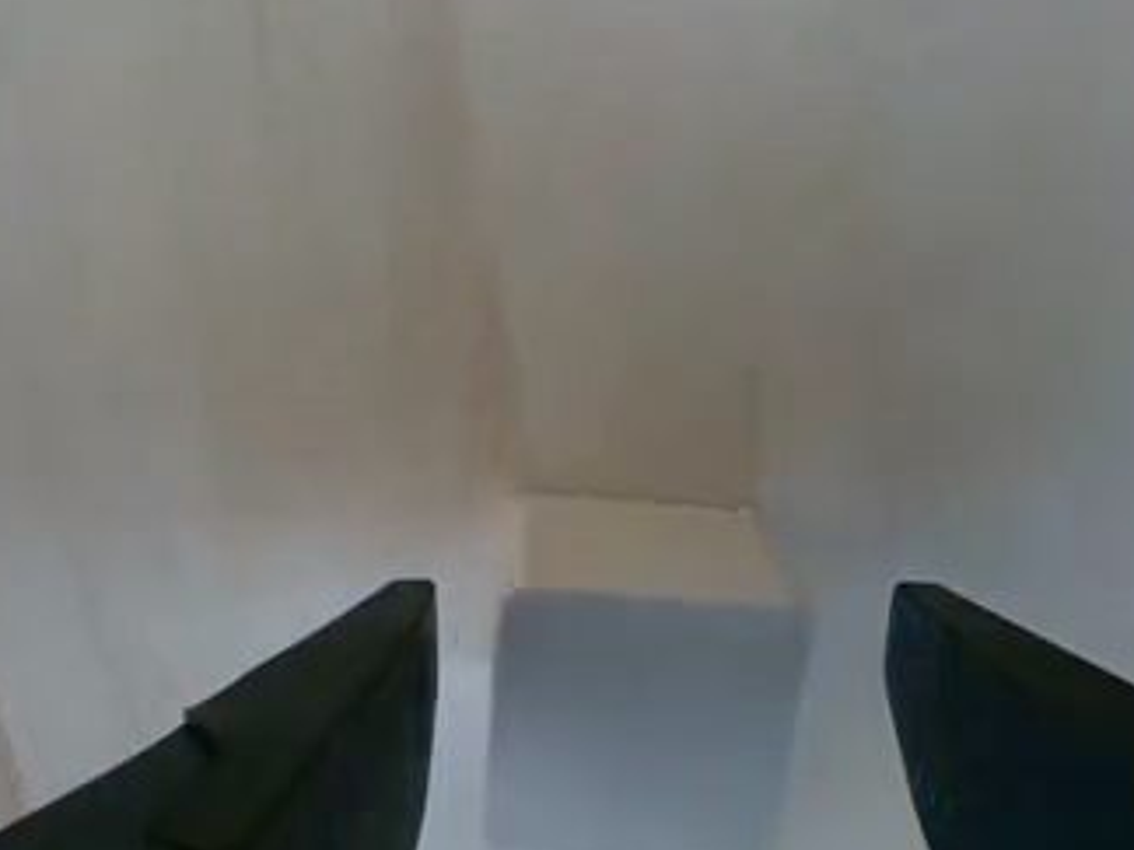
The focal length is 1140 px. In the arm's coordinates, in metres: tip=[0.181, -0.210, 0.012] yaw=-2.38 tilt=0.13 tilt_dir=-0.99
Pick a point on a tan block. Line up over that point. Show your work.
Tan block: at (642, 718)
Where the gripper would land: (681, 633)
Error right in the image ≈ -0.003 m
Error up in the image ≈ -0.009 m
Image right, in the arm's axes = (cos(yaw), sin(yaw)) = (cos(-2.38), sin(-2.38)) = (-0.724, -0.690)
Image up, in the arm's axes = (-sin(yaw), cos(yaw)) = (0.690, -0.724)
Move = error right × image right + error up × image up = -0.003 × (-0.724, -0.690) + (-0.009) × (0.690, -0.724) = (-0.004, 0.009) m
Goal = tip + move = (0.181, -0.210) + (-0.004, 0.009) = (0.177, -0.201) m
Length of the move = √((-0.004)² + 0.009²) = 0.010 m
Lined up to begin with (within 0.02 m)? 0.010 < 0.02, so yes
